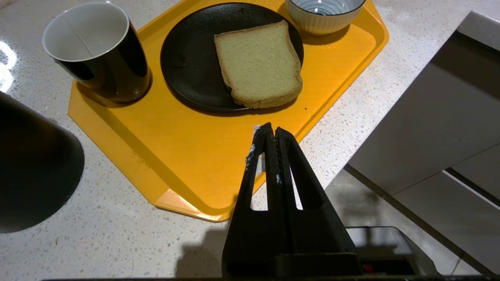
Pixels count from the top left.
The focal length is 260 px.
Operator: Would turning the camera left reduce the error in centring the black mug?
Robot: Yes.
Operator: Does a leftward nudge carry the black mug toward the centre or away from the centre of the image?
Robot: Away from the centre.
